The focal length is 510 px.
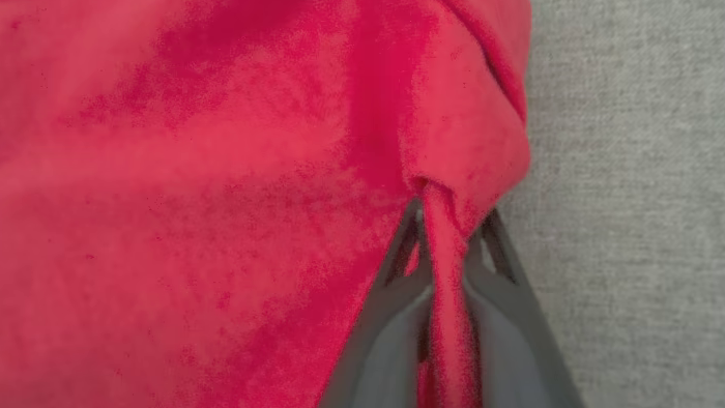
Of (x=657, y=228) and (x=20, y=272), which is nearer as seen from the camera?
(x=657, y=228)

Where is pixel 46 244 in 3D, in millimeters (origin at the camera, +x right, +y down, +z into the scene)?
(-84, 11, 147)

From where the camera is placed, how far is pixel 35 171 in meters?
0.151

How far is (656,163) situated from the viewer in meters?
0.103

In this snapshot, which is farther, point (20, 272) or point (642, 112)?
point (20, 272)

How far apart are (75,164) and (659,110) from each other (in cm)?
15.1

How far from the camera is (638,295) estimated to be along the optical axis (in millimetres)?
98

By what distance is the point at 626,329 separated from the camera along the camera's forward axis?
0.098m

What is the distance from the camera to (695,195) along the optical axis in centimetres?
9.8

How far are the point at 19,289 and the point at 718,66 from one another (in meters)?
0.183

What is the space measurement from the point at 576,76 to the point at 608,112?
0.012 meters

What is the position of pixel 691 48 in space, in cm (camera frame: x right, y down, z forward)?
(7.5, -3.5, 10.6)

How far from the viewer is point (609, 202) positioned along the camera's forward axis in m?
0.105

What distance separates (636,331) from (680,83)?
56 millimetres

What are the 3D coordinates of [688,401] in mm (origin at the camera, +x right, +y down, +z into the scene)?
(60, 37, 90)

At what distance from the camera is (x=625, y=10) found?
0.378 ft

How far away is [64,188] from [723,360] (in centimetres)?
16.2

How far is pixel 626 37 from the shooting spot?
11.3 centimetres

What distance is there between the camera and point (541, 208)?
0.111 metres
